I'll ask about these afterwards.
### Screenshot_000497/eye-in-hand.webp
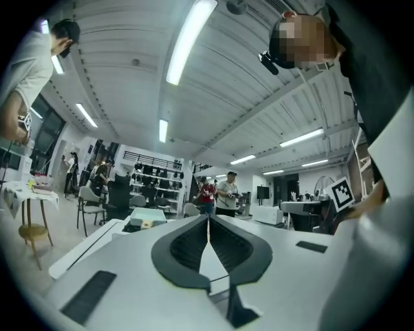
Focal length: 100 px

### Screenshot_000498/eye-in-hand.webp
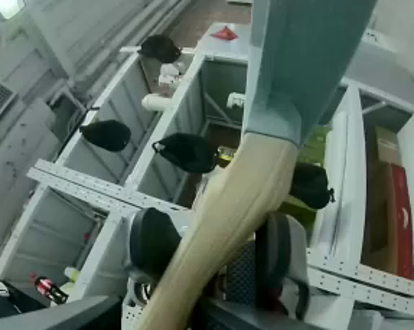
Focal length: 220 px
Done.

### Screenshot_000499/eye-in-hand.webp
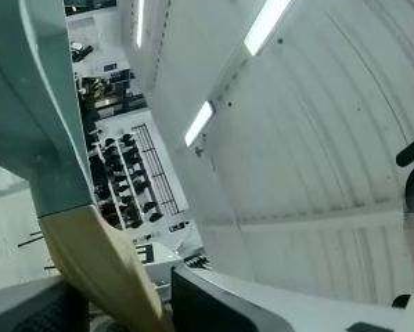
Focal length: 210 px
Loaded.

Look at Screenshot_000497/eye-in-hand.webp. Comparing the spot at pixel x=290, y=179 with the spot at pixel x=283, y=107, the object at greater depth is the spot at pixel x=290, y=179.
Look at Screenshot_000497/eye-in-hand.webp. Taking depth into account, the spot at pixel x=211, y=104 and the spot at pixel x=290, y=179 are 470 centimeters apart.
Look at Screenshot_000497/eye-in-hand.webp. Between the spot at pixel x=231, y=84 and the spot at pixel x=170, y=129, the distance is 221 centimeters.
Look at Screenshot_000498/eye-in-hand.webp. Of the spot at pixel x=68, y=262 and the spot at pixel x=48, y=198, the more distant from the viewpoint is the spot at pixel x=68, y=262.
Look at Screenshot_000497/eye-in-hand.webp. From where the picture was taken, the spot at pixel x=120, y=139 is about 361 centimeters away.
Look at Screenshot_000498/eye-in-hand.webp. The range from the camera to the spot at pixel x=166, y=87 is 127 centimeters.
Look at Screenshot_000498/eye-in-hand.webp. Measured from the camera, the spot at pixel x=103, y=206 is 77 centimeters away.
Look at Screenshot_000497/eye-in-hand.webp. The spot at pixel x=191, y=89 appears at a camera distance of 162 centimeters.
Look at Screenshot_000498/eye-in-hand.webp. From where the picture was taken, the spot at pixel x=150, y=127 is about 175 centimeters away.
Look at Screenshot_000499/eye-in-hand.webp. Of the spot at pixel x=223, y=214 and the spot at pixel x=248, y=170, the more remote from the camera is the spot at pixel x=223, y=214.
